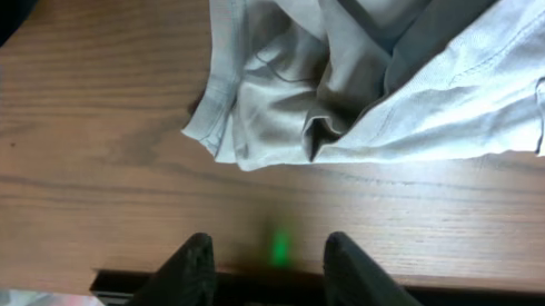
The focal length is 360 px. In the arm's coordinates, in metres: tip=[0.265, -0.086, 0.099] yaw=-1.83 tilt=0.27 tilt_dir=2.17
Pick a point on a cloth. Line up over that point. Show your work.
Cloth: at (418, 42)
Going straight down, the gripper lands at: (303, 76)
Gap right in the image ≈ 0.046 m
Gap up in the image ≈ 0.022 m
Image right, in the arm's axes = (cos(yaw), sin(yaw)) = (cos(-1.83), sin(-1.83)) = (-0.256, -0.967)
Image up, in the arm's axes = (-sin(yaw), cos(yaw)) = (0.967, -0.256)
Move = gap right × image right + gap up × image up = 0.046 × (-0.256, -0.967) + 0.022 × (0.967, -0.256) = (0.009, -0.050) m
New position = tip + move = (0.265, -0.086) + (0.009, -0.050) = (0.274, -0.136) m
Length of the move = √(0.009² + (-0.050)²) = 0.051 m
Already lined up (within 0.02 m)? 0.051 ≥ 0.02, so no
